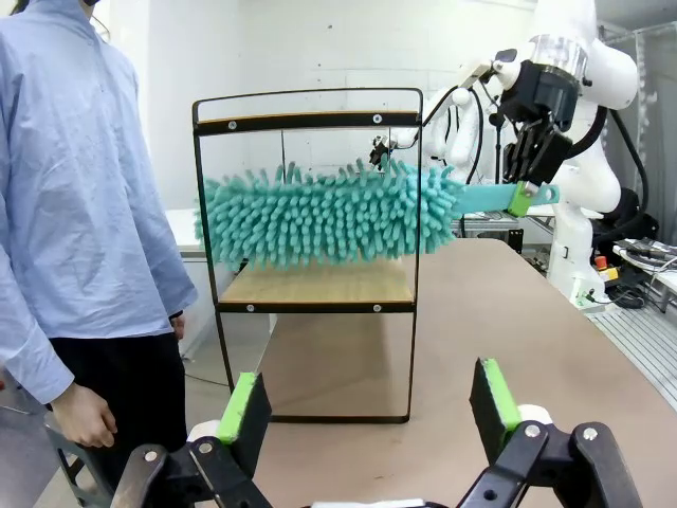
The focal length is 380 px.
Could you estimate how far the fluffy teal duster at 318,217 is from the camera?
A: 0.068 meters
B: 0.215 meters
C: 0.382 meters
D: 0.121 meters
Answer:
C
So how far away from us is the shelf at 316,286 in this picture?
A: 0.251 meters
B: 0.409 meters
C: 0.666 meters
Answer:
B
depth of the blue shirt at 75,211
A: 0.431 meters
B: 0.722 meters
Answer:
A
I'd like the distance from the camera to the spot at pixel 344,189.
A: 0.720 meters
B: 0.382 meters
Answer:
B
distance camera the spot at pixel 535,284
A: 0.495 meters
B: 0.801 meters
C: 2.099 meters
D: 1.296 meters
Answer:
B
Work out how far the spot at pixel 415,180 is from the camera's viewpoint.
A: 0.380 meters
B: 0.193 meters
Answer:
A
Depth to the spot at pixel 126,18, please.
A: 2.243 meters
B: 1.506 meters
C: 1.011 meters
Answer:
B
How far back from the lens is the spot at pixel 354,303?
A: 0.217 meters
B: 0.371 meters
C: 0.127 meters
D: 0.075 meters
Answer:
B
